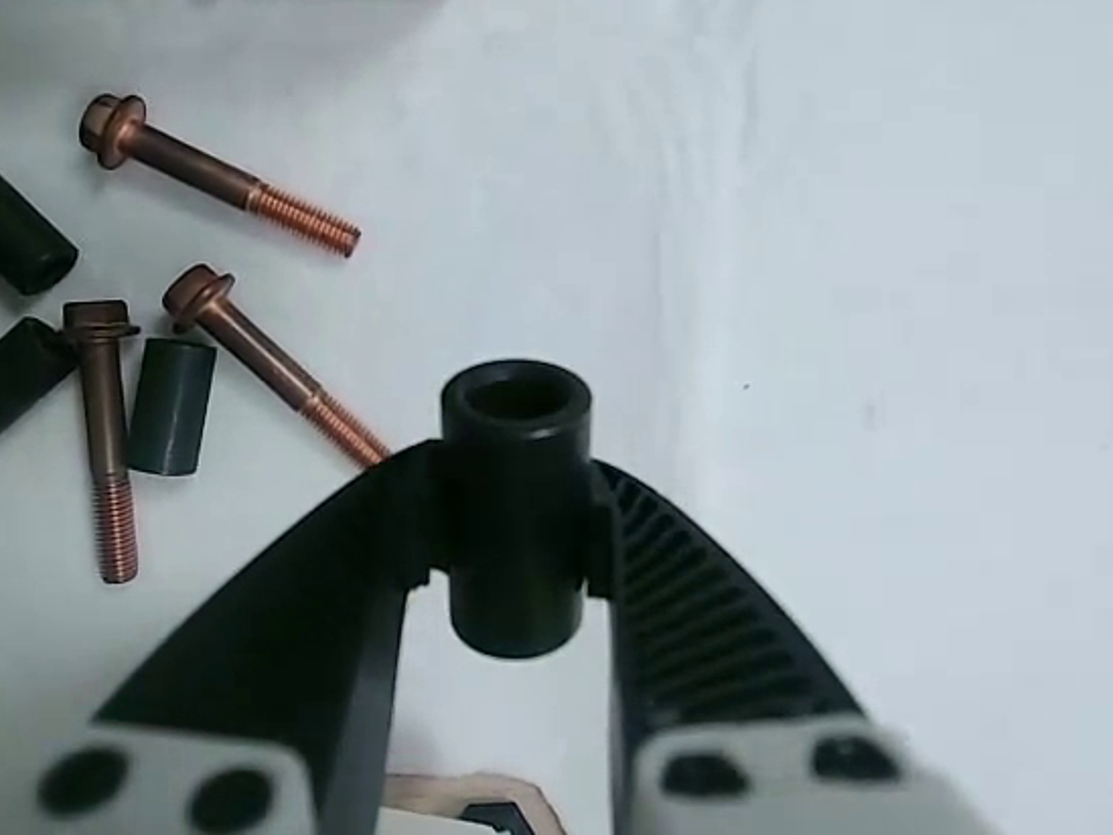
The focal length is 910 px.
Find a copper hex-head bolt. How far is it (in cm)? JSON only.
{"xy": [94, 323], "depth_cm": 22.9}
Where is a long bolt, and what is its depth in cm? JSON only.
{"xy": [116, 134], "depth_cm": 23.2}
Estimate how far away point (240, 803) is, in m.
0.072
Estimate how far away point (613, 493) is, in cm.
13.0
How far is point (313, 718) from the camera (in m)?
0.083
